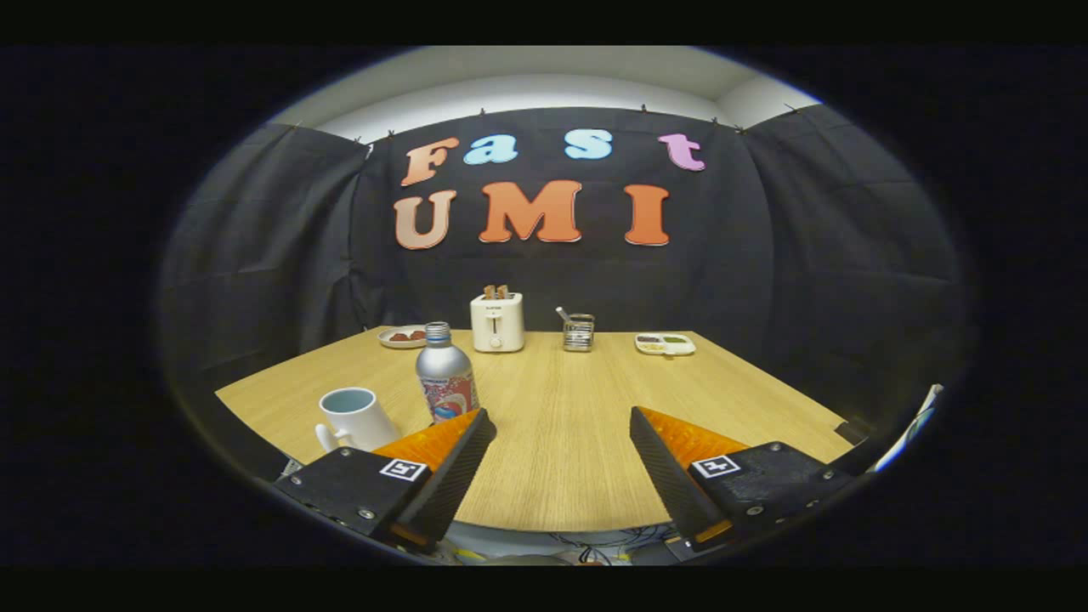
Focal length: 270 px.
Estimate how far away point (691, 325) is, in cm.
90.4
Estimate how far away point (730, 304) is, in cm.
85.6
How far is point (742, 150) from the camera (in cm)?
72.0
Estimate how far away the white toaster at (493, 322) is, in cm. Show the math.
True size ~ 14.3 cm
Edges: (472, 324), (523, 321)
Size in the image = sqrt((523 - 472)**2 + (324 - 321)**2) = 51 px
Depth = focal length * true size / size in the image = 270 * 14.3 / 51 = 75.7 cm
